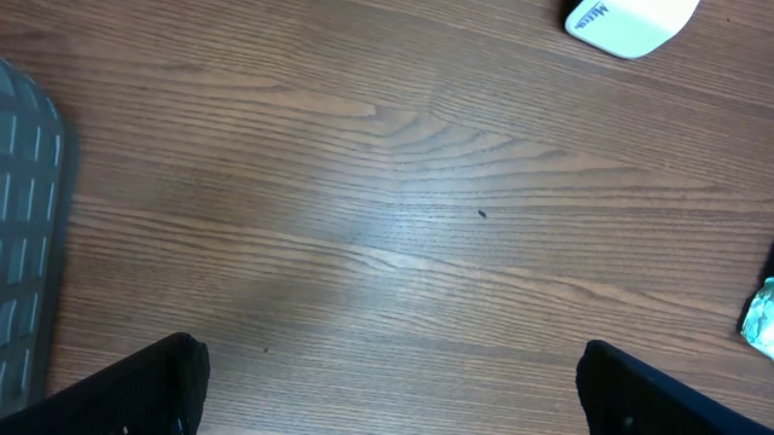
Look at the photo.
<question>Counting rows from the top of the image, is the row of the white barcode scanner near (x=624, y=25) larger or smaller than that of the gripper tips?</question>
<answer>Smaller</answer>
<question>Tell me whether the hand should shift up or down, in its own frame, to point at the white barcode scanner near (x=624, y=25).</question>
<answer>Up</answer>
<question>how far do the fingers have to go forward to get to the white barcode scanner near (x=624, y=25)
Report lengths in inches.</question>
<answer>12.3 in</answer>
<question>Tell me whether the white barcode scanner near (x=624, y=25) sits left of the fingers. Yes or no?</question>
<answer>No</answer>
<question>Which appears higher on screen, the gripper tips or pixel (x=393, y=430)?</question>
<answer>The gripper tips</answer>
